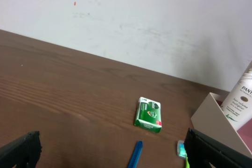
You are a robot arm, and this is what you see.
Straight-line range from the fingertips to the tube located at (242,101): 32 centimeters.
